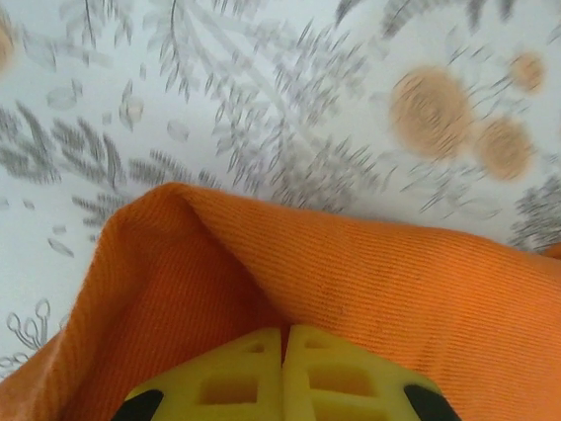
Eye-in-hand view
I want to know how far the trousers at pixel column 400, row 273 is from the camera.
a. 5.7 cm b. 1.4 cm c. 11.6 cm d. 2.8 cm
c. 11.6 cm

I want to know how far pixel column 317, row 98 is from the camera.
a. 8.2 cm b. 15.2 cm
b. 15.2 cm

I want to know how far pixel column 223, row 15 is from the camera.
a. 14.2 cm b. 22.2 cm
a. 14.2 cm

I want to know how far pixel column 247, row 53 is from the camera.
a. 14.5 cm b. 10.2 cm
a. 14.5 cm

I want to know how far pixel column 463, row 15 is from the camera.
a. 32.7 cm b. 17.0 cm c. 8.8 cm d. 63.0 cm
b. 17.0 cm

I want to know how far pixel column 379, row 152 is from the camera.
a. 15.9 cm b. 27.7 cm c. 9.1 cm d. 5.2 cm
a. 15.9 cm

